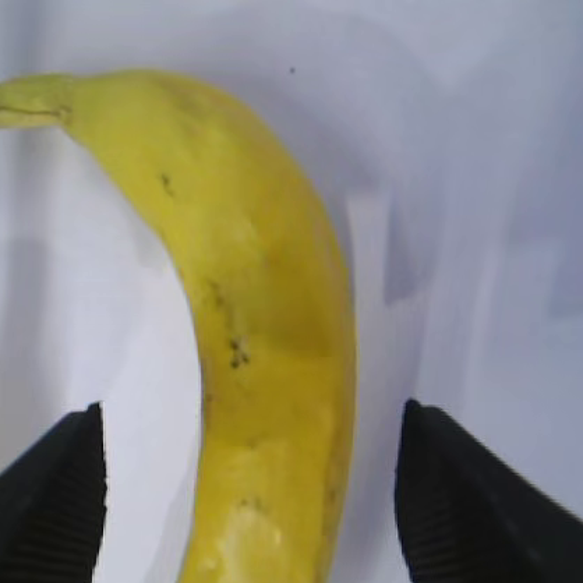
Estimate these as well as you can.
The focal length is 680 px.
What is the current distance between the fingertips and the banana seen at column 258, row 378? 0.014 m
